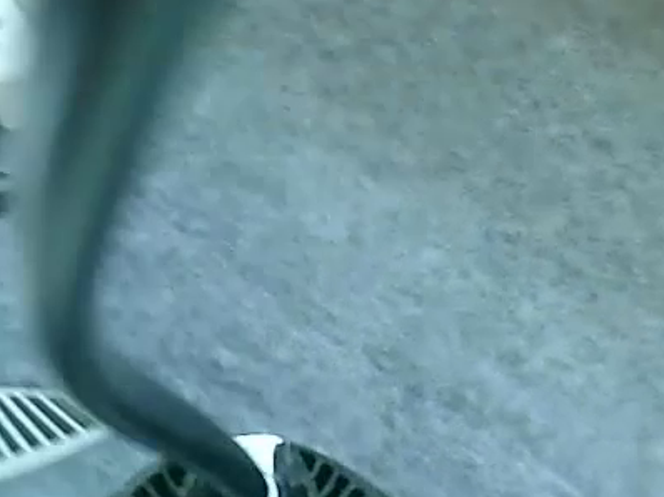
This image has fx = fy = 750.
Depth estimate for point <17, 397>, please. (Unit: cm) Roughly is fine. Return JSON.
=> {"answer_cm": 14}
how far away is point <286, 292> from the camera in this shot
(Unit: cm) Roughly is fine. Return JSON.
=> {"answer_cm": 27}
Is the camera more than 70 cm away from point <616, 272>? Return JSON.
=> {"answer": false}
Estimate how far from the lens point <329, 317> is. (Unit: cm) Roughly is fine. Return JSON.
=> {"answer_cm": 27}
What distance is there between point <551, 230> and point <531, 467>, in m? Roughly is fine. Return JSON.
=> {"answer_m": 0.09}
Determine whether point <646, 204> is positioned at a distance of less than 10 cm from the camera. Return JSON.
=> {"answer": false}
